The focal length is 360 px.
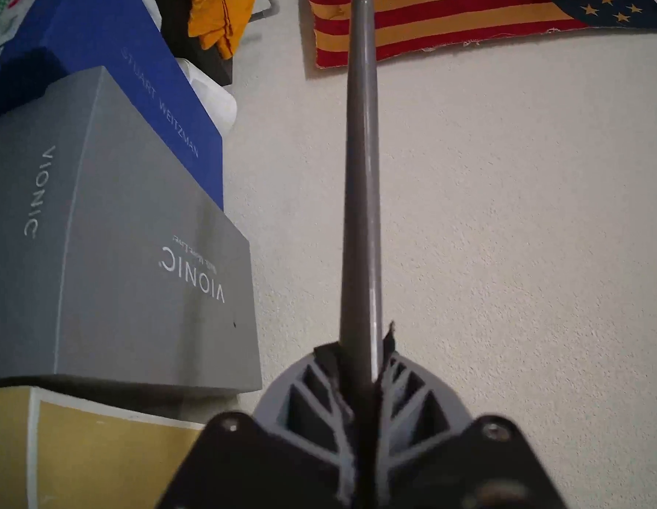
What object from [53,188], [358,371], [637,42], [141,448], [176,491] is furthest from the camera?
[637,42]

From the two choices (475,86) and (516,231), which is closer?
(516,231)

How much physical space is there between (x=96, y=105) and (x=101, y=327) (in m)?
0.12

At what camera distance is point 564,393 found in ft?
1.19

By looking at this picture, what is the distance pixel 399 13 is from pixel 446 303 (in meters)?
0.55

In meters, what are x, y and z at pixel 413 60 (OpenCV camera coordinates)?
(0.142, -0.333, 0.581)

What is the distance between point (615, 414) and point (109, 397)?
1.587 feet

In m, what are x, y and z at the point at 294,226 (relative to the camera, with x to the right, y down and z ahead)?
(-0.049, -0.041, 0.509)

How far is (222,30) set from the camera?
49.0cm

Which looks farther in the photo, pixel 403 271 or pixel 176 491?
pixel 403 271

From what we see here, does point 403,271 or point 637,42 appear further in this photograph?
point 637,42

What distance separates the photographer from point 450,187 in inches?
18.99

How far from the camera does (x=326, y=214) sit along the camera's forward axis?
0.51m

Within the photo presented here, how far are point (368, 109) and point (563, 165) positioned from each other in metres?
0.44

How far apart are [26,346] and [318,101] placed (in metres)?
0.55

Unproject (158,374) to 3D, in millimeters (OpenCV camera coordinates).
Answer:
(-102, 71, 210)

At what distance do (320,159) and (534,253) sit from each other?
0.33 meters

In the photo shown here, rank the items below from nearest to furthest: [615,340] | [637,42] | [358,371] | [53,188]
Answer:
[358,371]
[53,188]
[615,340]
[637,42]

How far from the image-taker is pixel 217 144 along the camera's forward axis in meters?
0.49

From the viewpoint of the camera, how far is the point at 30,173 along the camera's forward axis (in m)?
0.18

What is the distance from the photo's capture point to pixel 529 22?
55.8 cm

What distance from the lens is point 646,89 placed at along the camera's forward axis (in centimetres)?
47.6

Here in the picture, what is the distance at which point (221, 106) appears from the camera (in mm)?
516
